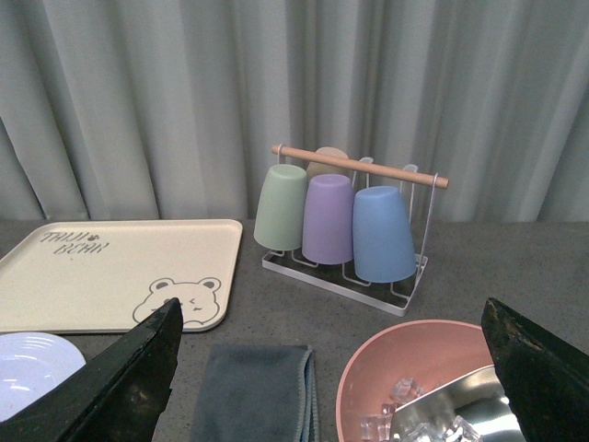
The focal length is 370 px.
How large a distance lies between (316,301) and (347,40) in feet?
1.336

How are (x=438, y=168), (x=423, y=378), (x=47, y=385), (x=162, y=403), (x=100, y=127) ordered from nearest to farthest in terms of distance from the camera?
(x=162, y=403) → (x=423, y=378) → (x=47, y=385) → (x=100, y=127) → (x=438, y=168)

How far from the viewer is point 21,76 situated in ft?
1.899

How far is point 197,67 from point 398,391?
530 mm

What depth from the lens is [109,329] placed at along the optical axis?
0.474 metres

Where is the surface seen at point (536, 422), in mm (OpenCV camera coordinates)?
(54, 44, 81)

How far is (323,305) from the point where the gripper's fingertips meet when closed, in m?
0.425

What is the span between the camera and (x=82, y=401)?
0.205ft

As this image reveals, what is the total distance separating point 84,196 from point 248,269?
1.255ft

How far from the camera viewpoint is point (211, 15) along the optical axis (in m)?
0.547

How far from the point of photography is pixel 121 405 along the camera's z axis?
6.9 centimetres

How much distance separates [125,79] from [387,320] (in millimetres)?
554

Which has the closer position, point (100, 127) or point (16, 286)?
point (16, 286)

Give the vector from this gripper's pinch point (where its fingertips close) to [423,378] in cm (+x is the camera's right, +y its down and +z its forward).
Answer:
(11.9, 12.8, 25.8)

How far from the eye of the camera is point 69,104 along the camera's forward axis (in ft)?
2.016

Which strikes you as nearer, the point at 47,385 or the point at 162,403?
the point at 162,403

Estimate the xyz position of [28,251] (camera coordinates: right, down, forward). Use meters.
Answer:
(-0.471, 0.047, 0.643)

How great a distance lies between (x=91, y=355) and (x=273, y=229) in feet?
0.910

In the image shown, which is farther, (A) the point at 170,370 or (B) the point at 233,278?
(B) the point at 233,278

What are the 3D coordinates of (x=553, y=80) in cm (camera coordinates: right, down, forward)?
(43.0, -24.1, 60.3)

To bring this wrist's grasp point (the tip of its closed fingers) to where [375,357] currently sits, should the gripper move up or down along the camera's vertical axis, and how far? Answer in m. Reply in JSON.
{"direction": "down", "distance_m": 0.097}

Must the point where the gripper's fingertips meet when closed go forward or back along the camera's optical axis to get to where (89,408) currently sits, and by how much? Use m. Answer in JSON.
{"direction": "back", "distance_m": 0.039}

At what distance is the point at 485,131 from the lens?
0.634 m

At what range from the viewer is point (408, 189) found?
21.27 inches

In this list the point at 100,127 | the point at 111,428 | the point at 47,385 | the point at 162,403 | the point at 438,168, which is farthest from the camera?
the point at 438,168

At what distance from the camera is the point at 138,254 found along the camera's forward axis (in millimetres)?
631

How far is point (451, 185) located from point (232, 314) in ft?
1.569
